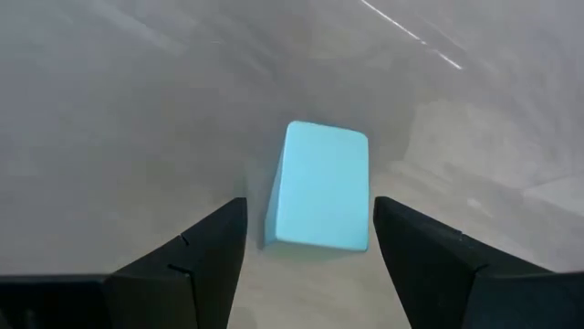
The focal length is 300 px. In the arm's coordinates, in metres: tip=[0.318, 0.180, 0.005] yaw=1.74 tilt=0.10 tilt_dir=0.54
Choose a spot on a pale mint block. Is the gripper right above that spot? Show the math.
Pale mint block: at (318, 186)
Where the gripper would land: (319, 212)
Offset right in the picture ≈ -0.002 m
Offset up in the picture ≈ 0.018 m
Picture right, in the arm's axes = (cos(yaw), sin(yaw)) = (cos(1.74), sin(1.74)) = (-0.168, 0.986)
Picture up, in the arm's axes = (-sin(yaw), cos(yaw)) = (-0.986, -0.168)
Move = offset right × picture right + offset up × picture up = -0.002 × (-0.168, 0.986) + 0.018 × (-0.986, -0.168) = (-0.017, -0.005) m
New position = tip + move = (0.318, 0.180) + (-0.017, -0.005) = (0.301, 0.175) m
Length of the move = √((-0.017)² + (-0.005)²) = 0.018 m
Lined up (within 0.02 m)? 0.018 < 0.02, so yes
